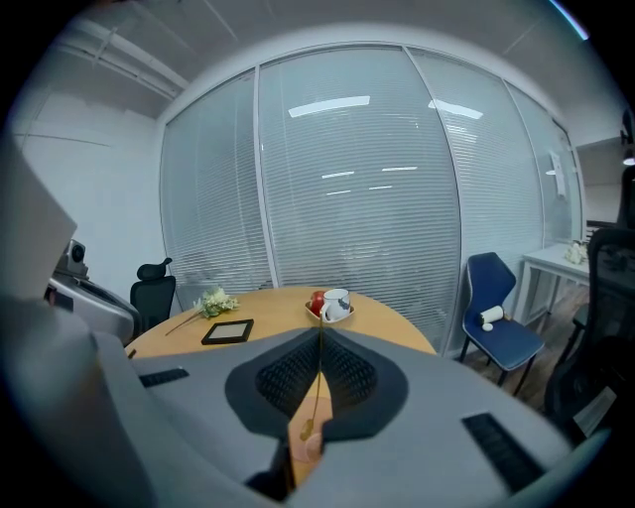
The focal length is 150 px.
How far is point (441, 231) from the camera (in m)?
0.674
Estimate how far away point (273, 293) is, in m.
0.742
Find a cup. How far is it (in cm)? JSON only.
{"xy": [335, 308], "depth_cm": 39.6}
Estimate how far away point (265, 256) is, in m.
0.845
